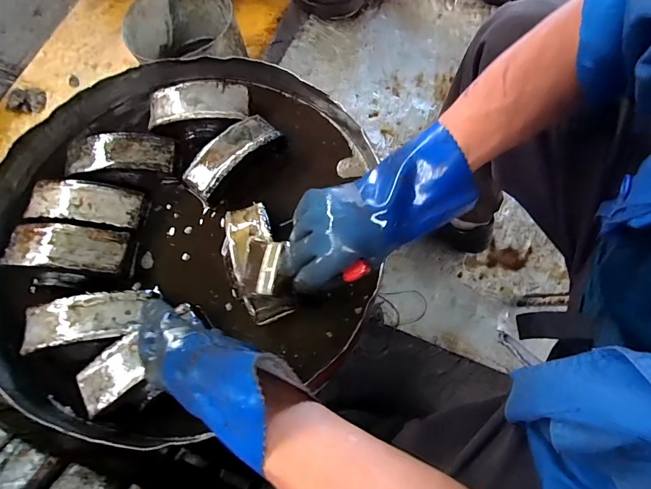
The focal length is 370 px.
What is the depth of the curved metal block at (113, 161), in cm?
56.9
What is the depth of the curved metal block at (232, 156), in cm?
57.2
